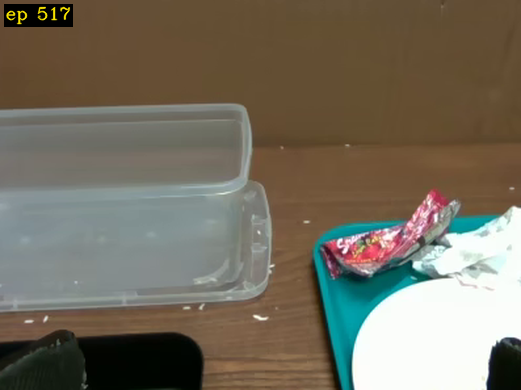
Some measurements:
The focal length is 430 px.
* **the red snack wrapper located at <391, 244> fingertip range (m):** 0.285
